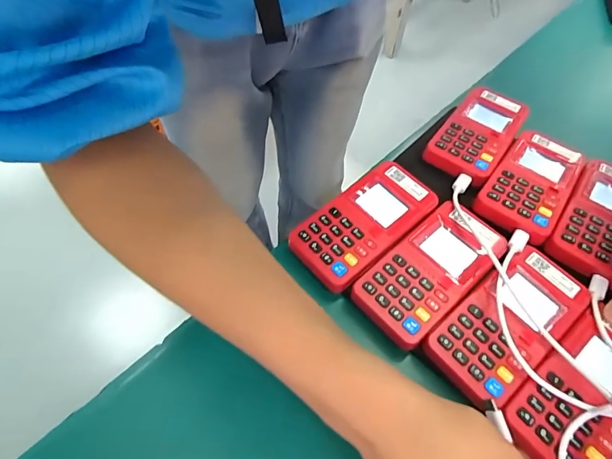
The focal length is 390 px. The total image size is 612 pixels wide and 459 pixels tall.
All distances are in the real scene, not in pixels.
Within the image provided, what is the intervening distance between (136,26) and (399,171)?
22.9 cm

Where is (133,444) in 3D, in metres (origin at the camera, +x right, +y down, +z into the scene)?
(-0.115, 0.143, 0.256)

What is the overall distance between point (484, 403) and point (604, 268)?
0.479ft

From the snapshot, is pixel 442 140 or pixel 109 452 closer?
pixel 109 452

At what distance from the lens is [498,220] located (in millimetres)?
313

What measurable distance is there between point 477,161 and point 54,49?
31.6cm

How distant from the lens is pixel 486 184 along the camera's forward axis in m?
0.327

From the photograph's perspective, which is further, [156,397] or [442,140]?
[442,140]

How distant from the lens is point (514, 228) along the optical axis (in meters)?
0.309

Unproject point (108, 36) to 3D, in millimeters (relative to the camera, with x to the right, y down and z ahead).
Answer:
(-87, -85, 171)

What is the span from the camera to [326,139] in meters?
0.619

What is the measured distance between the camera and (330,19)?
0.474m

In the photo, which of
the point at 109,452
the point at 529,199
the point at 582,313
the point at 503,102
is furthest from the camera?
the point at 503,102

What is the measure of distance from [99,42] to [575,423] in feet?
1.077

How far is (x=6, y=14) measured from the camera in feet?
0.554

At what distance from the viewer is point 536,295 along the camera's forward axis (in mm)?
284

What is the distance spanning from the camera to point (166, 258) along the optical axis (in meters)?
0.206

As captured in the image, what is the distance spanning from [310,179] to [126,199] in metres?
0.485

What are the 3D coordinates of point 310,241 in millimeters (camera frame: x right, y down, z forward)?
(3, 9, 305)

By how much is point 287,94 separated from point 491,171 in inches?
13.67

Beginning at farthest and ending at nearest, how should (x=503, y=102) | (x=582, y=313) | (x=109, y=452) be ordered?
(x=503, y=102) > (x=582, y=313) > (x=109, y=452)

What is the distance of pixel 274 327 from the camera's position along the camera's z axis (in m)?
0.210
